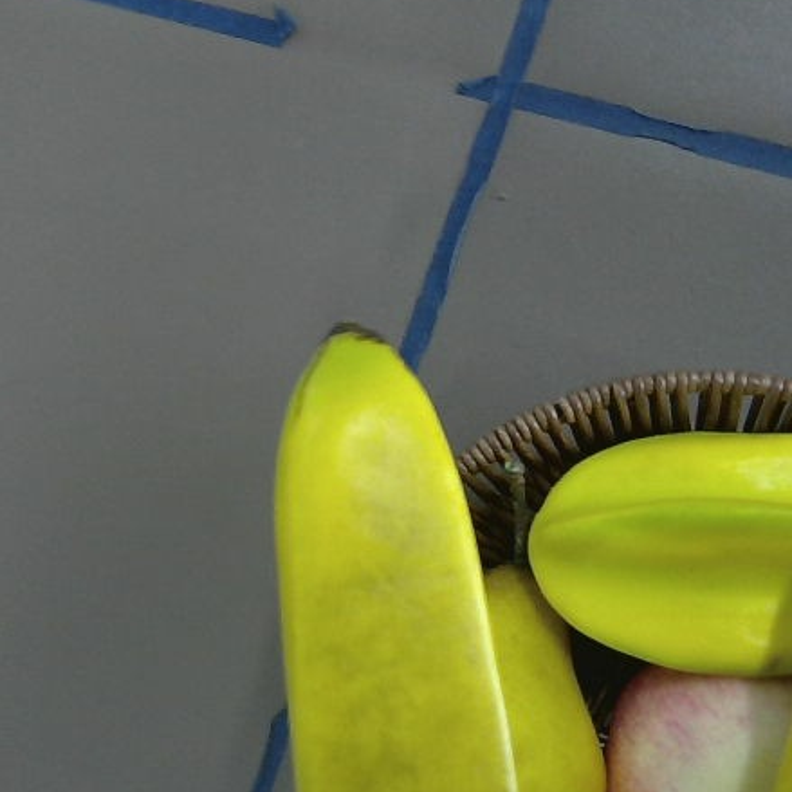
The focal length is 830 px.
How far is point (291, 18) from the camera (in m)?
0.366
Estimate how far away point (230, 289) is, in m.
0.372
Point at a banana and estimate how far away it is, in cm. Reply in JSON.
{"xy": [401, 753], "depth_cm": 13.1}
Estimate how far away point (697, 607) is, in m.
0.223
